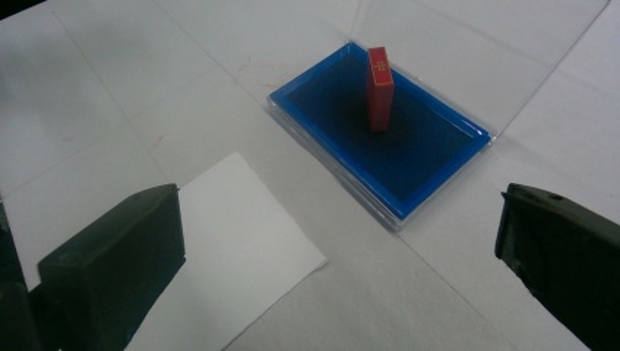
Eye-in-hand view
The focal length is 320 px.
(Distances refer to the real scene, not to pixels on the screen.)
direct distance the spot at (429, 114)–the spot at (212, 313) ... 18 cm
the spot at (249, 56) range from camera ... 29 cm
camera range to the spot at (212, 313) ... 18 cm
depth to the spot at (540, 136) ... 21 cm
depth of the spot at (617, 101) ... 22 cm
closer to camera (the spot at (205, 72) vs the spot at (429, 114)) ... the spot at (429, 114)
